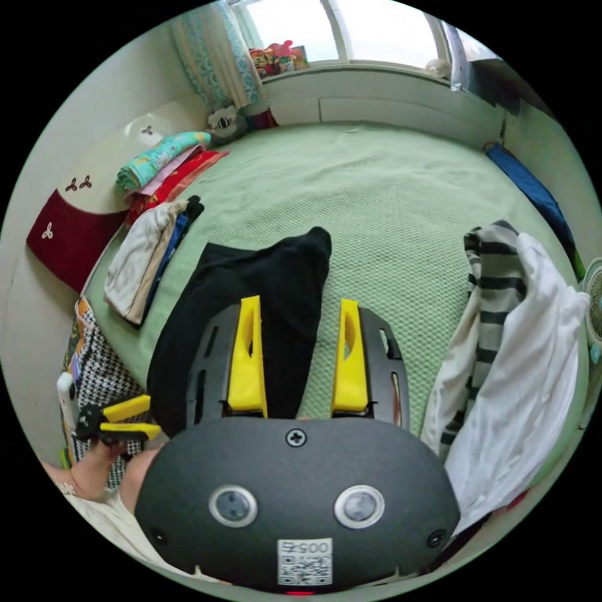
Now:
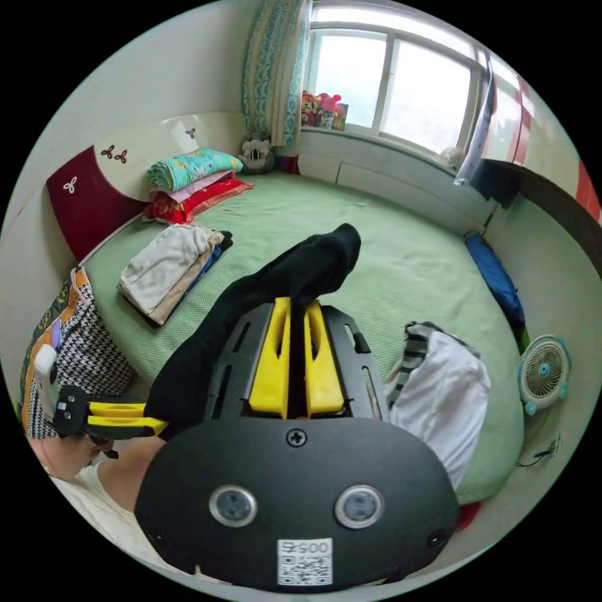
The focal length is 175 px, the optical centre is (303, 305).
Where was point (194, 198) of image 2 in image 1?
[166, 184]
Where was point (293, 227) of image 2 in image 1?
[274, 167]
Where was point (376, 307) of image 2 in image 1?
[408, 224]
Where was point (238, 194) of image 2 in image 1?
[213, 163]
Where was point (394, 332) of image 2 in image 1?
[447, 256]
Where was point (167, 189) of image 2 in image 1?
[136, 188]
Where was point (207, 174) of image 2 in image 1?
[173, 157]
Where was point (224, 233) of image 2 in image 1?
[188, 199]
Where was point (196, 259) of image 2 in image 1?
[160, 237]
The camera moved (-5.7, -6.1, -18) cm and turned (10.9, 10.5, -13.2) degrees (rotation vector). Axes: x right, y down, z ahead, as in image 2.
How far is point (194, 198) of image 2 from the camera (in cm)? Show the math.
In image 1: (166, 184)
Lens distortion: too large to triangulate
Depth ≈ 82.5 cm
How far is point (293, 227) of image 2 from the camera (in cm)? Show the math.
In image 1: (274, 167)
Lens distortion: too large to triangulate
Depth ≈ 78.7 cm
